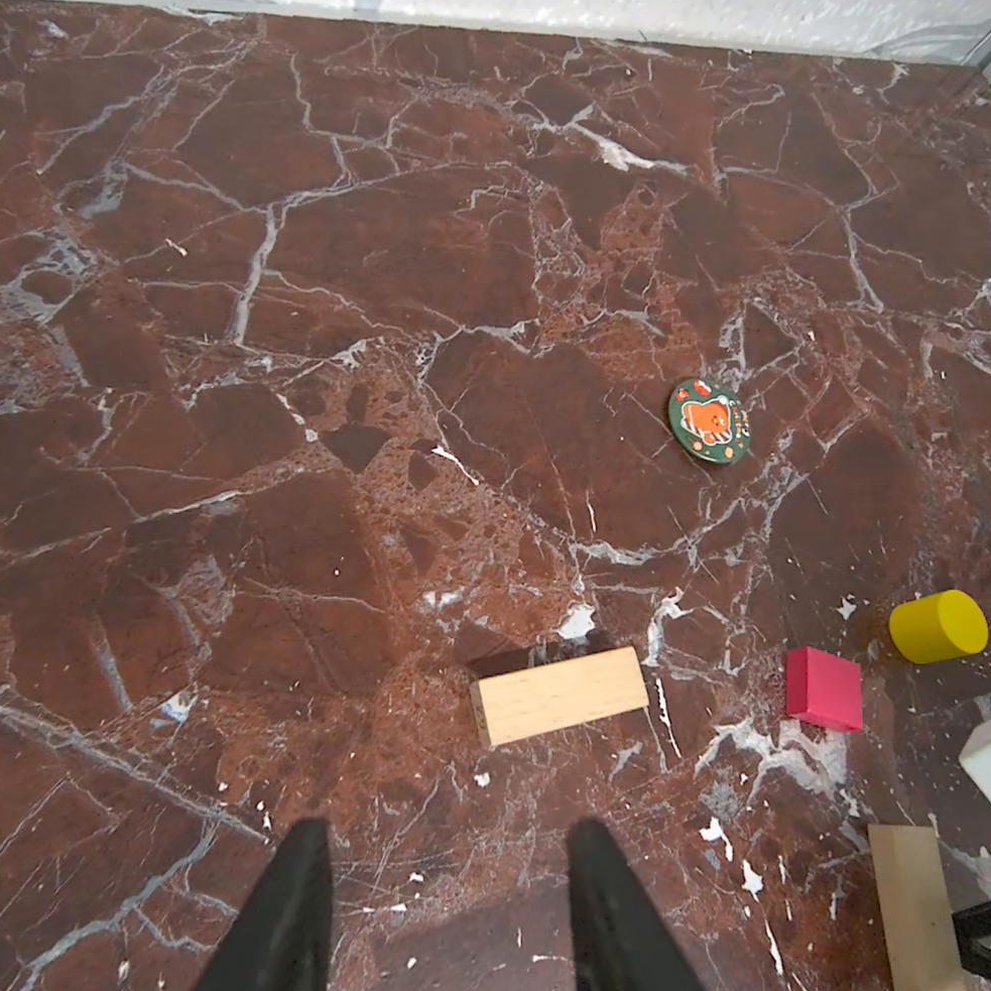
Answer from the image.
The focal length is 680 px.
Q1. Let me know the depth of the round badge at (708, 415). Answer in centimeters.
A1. 37.5 centimeters

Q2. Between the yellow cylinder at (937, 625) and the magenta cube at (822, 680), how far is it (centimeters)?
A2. 7.1 centimeters

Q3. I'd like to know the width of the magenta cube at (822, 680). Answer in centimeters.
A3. 3.6 centimeters

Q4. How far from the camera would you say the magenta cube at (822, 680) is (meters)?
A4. 0.324 meters

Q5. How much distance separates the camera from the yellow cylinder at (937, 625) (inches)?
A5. 13.3 inches

